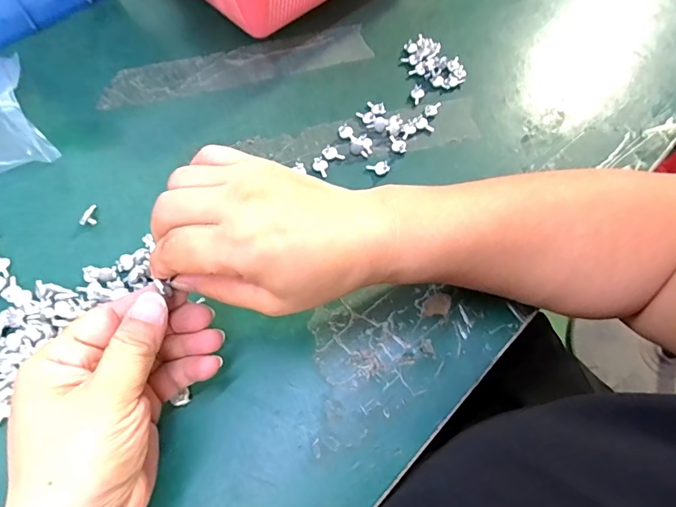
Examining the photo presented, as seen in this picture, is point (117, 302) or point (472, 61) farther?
point (472, 61)

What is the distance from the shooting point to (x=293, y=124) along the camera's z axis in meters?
0.355

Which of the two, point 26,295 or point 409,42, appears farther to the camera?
point 409,42

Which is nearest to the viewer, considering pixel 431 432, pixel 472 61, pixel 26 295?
pixel 431 432

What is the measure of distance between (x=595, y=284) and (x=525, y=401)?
25.7cm

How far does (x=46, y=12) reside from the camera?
1.285 ft

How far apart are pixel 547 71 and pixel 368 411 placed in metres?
0.320

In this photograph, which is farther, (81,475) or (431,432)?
(431,432)

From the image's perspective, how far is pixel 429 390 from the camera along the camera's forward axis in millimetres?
266

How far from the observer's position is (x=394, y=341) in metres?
0.277

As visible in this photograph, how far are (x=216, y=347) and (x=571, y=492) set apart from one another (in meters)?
0.178

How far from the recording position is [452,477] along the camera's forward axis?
0.220 meters

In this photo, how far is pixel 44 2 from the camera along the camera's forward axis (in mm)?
385

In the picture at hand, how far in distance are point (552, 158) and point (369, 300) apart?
0.189 m

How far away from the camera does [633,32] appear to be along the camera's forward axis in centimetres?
41.0

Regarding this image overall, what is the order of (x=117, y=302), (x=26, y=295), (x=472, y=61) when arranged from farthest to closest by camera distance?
(x=472, y=61) > (x=26, y=295) > (x=117, y=302)

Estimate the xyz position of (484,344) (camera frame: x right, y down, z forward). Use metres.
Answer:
(0.093, 0.058, 0.280)

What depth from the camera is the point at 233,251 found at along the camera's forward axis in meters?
0.190

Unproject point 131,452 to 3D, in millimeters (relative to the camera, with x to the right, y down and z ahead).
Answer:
(-87, 84, 188)

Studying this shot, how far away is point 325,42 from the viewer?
396mm

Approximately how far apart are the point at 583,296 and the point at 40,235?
35.0cm

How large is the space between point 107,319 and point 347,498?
156 millimetres

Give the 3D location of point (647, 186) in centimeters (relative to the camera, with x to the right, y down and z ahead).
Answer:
(17.3, -3.8, 24.8)
